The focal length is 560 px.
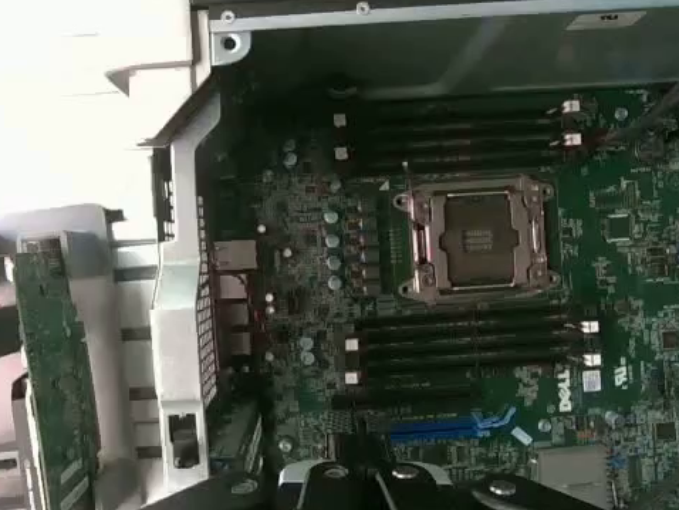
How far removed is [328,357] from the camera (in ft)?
1.168

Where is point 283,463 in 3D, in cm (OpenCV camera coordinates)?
(-3.6, 13.3, 35.6)

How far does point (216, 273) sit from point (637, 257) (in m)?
0.267

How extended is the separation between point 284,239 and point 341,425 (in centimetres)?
12.3

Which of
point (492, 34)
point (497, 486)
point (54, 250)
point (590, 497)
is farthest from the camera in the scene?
point (590, 497)

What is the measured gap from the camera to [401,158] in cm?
35.6

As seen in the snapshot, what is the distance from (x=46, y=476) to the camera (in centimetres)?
28.7

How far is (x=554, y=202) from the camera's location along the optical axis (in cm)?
36.2

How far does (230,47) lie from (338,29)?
0.050 m

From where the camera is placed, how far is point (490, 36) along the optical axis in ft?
0.873

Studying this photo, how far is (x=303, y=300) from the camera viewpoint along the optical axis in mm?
355

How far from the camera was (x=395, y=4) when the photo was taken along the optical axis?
8.20 inches

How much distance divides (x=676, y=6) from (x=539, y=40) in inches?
2.32

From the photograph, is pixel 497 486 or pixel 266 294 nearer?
pixel 497 486

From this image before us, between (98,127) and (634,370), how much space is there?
0.384 m

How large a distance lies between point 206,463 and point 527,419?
233 mm

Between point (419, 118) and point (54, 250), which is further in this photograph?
point (419, 118)

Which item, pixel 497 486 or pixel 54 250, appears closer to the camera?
pixel 497 486

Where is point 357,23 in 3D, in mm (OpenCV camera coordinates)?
(7, -87, 209)

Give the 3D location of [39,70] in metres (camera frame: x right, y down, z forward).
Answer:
(-0.200, -0.123, 0.361)

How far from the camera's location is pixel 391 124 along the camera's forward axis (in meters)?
0.356

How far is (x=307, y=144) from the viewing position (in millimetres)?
354

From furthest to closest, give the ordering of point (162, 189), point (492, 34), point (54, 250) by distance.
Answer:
point (54, 250) → point (492, 34) → point (162, 189)
